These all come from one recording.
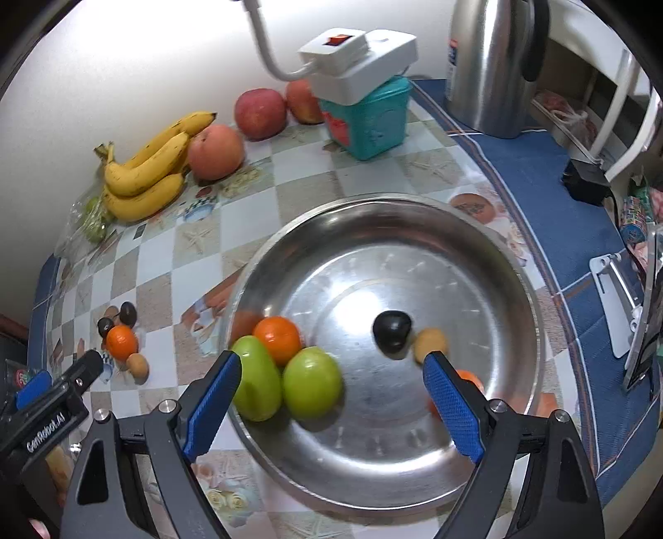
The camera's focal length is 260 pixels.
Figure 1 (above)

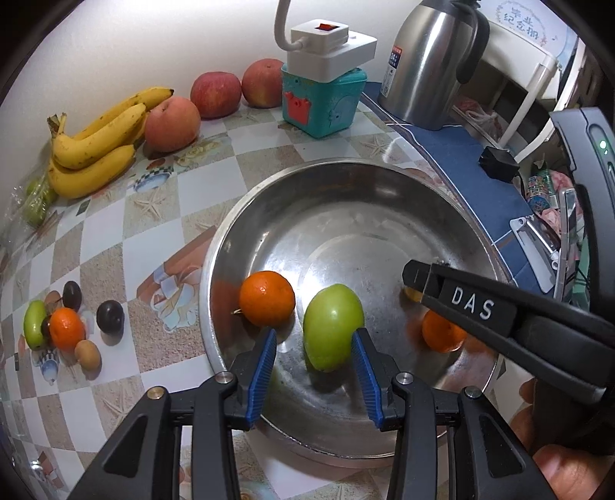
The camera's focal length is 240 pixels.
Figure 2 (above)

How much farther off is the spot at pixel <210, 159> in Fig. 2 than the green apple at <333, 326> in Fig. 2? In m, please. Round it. 0.10 m
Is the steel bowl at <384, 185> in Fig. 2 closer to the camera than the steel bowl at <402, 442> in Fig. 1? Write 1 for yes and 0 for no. 0
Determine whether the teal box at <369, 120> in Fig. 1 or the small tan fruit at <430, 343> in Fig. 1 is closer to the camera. the small tan fruit
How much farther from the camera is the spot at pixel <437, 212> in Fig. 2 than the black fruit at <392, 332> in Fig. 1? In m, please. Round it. 0.03 m
